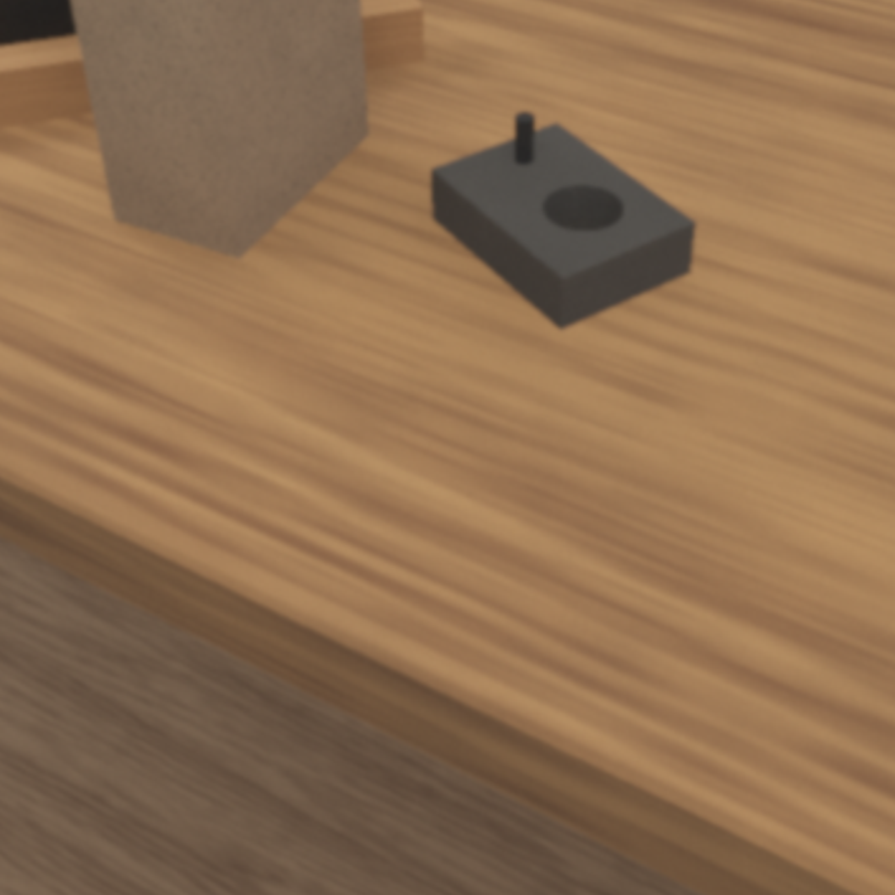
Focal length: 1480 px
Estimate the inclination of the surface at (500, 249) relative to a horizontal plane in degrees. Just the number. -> 90
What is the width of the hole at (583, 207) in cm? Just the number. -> 2.3
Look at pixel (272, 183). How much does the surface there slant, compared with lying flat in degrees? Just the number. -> 90
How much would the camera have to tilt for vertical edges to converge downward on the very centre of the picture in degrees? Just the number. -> 47
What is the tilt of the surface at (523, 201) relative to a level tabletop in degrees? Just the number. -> 0
